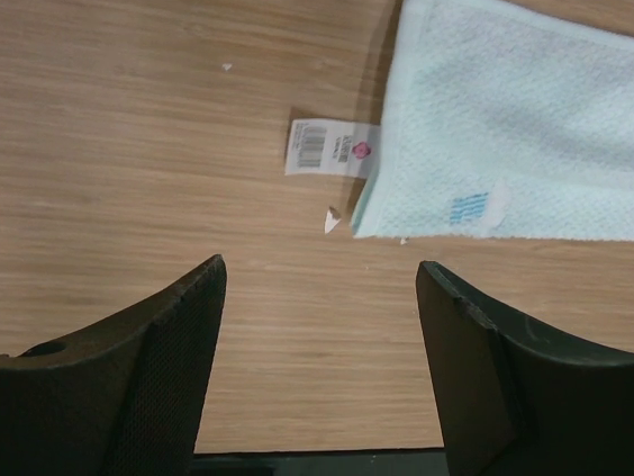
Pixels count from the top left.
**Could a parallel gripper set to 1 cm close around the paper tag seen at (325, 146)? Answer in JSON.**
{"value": false}

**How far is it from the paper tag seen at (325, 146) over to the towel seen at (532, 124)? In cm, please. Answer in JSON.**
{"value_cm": 11.0}

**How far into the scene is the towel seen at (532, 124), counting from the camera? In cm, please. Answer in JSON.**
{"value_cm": 23.3}

